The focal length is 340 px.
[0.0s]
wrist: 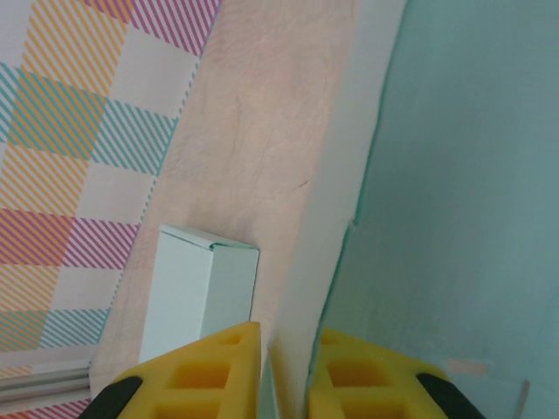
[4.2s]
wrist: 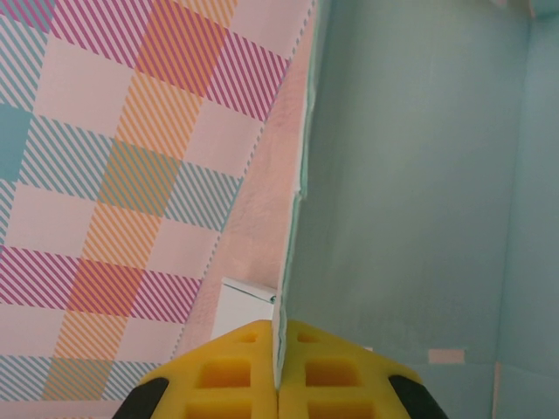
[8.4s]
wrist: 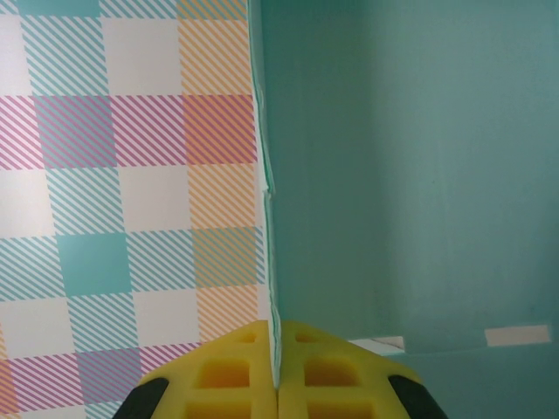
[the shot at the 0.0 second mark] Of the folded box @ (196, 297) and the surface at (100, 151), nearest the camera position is the folded box @ (196, 297).
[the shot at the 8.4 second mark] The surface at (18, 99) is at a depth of 0.41 m.
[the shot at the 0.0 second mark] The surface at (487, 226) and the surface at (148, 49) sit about 0.41 m from each other.
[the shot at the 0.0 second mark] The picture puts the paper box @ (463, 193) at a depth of 0.15 m.
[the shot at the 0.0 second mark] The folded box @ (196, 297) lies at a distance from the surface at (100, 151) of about 0.29 m.
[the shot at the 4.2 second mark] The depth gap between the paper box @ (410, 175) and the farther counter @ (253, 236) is 0.26 m.
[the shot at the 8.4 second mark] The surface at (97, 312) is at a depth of 0.48 m.
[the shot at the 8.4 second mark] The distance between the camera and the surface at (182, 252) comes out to 0.47 m.
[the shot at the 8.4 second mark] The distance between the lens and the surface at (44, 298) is 0.46 m.
